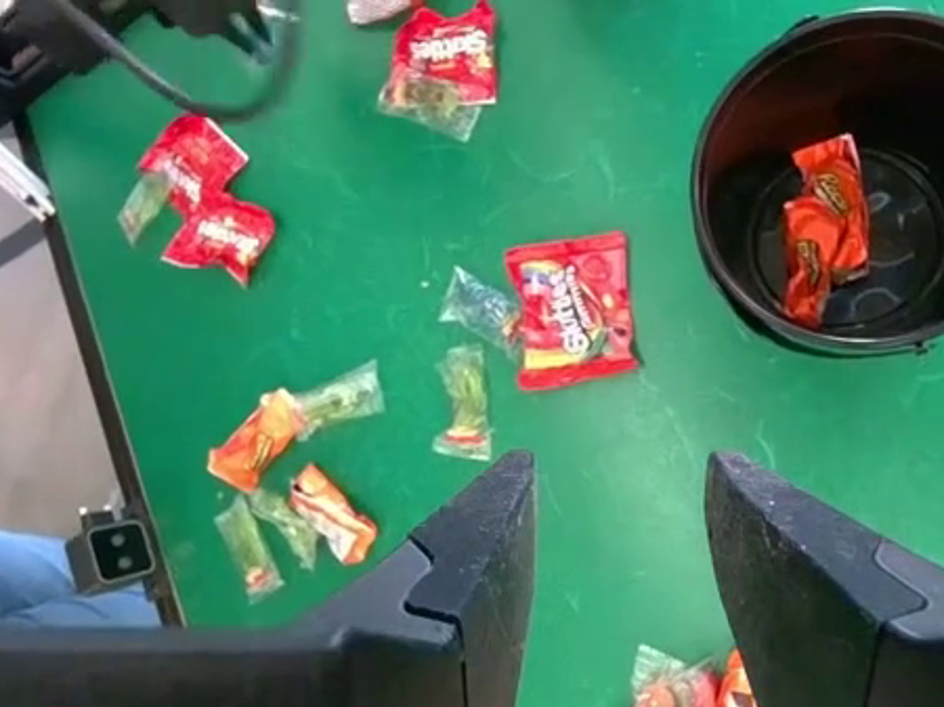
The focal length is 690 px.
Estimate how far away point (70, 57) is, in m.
0.391
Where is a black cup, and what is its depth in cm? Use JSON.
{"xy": [892, 76], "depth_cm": 32.5}
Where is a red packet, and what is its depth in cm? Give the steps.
Position in the image: (569, 273)
Opposite edges: (565, 242), (579, 380)
Size in pixels = √((579 - 565)² + (380 - 242)²) = 139 px
Actual size ≈ 9.0 cm
Distance = focal length × actual size / size in pixels = 690 × 9.0 / 139 = 44.7 cm
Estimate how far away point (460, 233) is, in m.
0.475
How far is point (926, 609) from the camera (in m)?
0.061
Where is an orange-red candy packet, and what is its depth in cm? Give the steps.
Position in the image: (825, 212)
Opposite edges: (826, 141), (826, 301)
Size in pixels = 301 - 141 = 160 px
Actual size ≈ 9.1 cm
Distance = focal length × actual size / size in pixels = 690 × 9.1 / 160 = 39.2 cm
